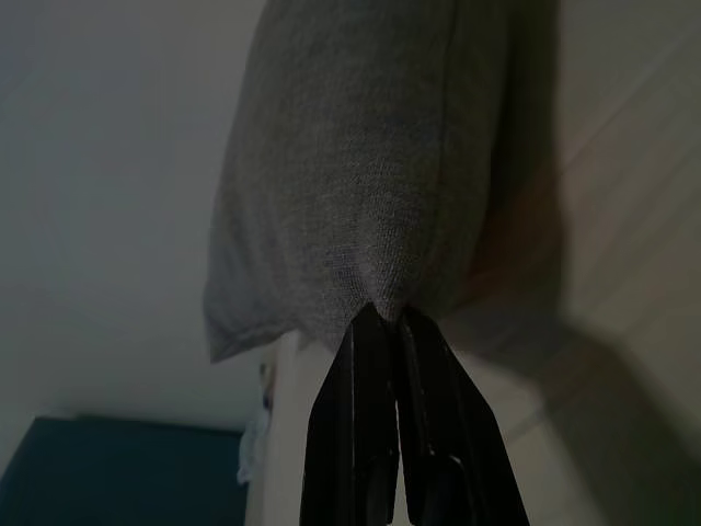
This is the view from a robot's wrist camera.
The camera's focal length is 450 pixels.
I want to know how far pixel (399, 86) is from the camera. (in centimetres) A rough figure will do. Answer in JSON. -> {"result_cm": 12}
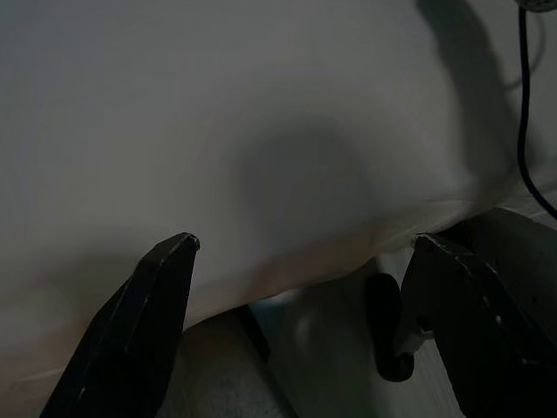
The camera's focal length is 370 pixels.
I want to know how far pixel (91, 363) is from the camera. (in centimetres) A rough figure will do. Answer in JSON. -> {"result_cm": 6}
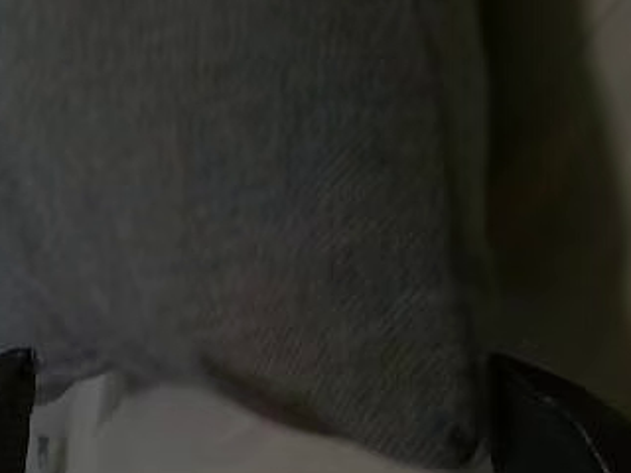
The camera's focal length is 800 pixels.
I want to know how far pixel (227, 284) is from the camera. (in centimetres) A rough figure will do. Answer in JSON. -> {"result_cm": 11}
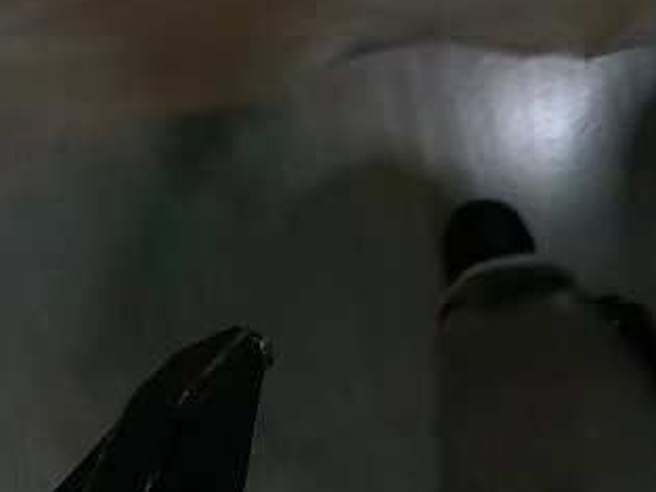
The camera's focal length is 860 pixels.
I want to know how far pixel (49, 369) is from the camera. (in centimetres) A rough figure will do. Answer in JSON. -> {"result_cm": 68}
